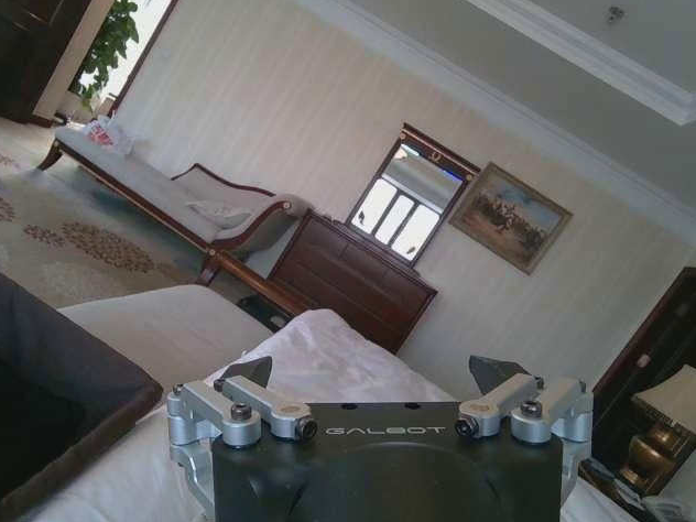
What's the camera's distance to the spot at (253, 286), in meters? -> 1.884 meters
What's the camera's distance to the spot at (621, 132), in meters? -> 3.010 meters
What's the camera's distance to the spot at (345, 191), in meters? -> 3.775 meters
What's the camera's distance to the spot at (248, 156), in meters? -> 3.858 meters
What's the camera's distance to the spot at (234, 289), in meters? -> 3.364 meters
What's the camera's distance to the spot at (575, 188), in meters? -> 3.549 meters
